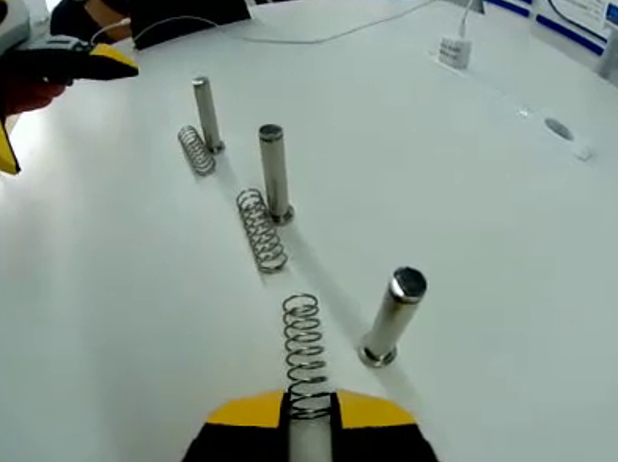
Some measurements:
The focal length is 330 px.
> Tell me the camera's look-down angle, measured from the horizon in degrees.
49
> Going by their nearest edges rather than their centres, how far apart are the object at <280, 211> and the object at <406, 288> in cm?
8
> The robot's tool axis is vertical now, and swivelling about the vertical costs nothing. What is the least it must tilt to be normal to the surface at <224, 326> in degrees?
0
